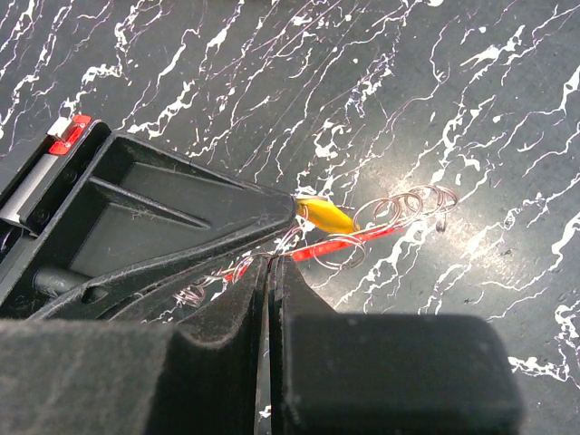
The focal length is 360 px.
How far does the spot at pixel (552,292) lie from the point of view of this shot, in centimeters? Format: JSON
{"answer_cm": 33.4}

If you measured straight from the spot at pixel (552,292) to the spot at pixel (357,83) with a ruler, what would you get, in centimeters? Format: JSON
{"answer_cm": 28.2}

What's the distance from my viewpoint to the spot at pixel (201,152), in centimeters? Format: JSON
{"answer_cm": 43.3}

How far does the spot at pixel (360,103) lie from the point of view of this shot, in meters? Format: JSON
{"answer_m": 0.382}

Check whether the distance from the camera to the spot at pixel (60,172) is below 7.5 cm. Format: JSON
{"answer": false}

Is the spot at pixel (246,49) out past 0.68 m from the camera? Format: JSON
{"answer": false}

